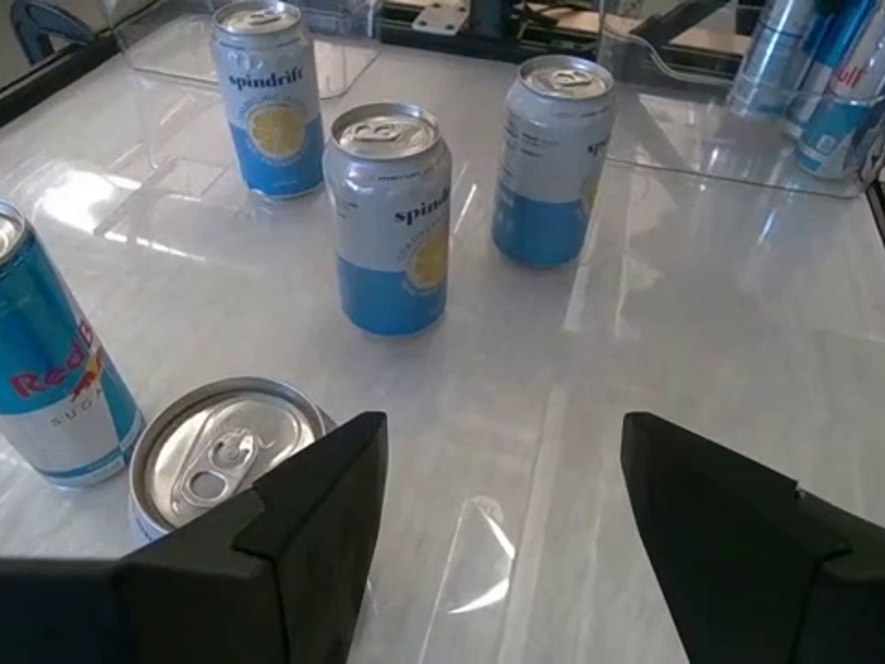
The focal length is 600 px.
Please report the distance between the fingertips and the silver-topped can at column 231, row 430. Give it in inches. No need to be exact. 4in
